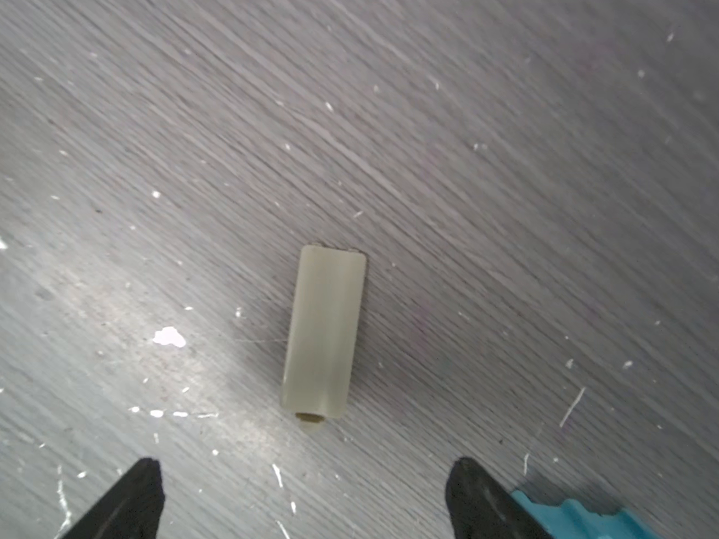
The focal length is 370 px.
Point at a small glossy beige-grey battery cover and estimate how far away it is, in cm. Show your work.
Pixel: (329, 285)
Edges: (289, 334), (354, 344)
Span in pixels = √((354 − 289)² + (344 − 334)²) = 66 px
Real span ≈ 2.3 cm
Depth = focal length × real span / span in pixels = 370 × 2.3 / 66 = 12.9 cm
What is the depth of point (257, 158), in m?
0.132
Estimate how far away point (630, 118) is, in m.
0.129
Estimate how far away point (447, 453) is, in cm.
14.1
